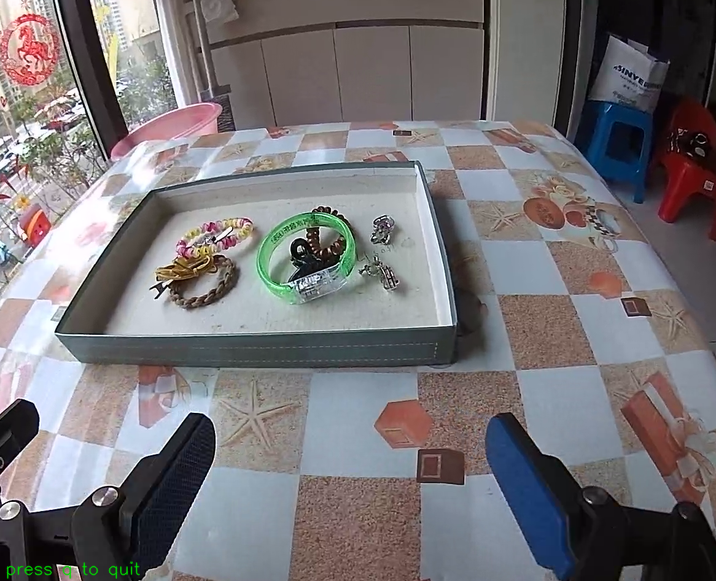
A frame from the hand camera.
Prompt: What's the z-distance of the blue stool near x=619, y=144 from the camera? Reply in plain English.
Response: Around 1.30 m.

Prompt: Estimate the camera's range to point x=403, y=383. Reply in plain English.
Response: About 0.22 m from the camera.

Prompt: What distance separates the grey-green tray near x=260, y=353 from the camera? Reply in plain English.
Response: 0.22 m, roughly.

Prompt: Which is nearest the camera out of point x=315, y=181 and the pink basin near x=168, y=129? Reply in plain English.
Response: Point x=315, y=181 is in front.

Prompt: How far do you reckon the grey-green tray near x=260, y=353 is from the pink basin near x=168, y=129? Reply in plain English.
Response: I'd say 1.28 m.

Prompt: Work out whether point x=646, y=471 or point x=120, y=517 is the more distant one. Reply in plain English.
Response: Point x=646, y=471, by depth.

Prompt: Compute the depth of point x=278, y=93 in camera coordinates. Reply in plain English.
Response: Depth: 1.40 m.

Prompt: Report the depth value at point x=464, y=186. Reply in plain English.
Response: Maybe 0.38 m.

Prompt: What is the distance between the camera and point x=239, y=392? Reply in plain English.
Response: Looks like 0.22 m.

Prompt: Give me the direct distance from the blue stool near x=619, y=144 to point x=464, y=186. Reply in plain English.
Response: I get 1.50 m.

